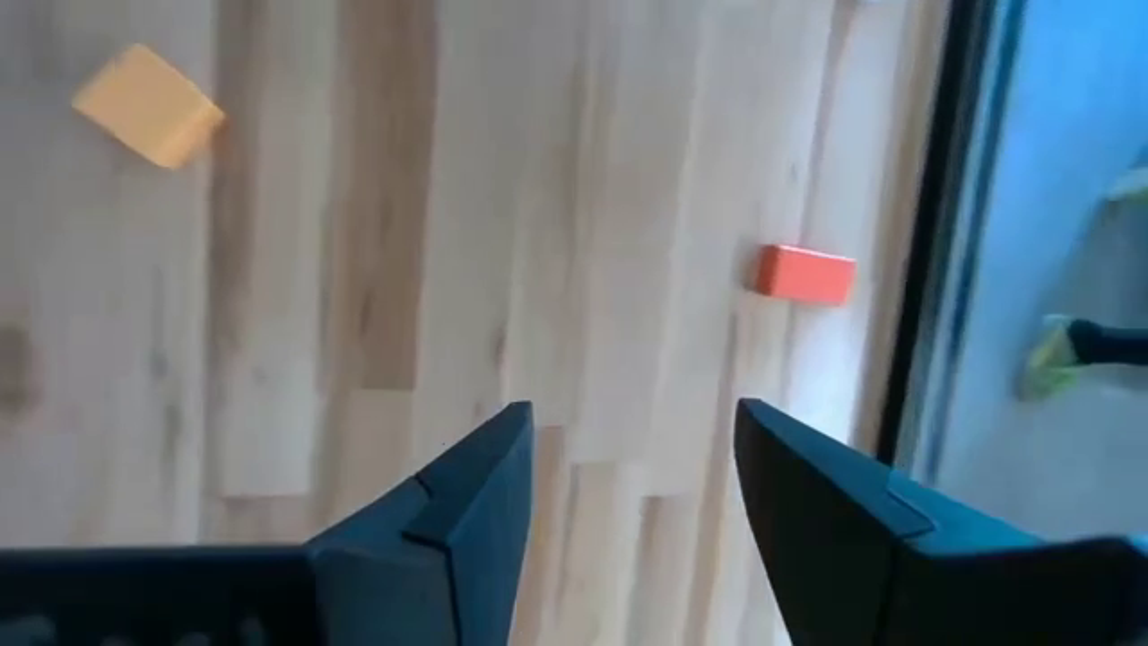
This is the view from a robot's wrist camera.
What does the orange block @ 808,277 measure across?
3.0 cm
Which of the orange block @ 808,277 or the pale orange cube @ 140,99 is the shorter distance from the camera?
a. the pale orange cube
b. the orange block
a.
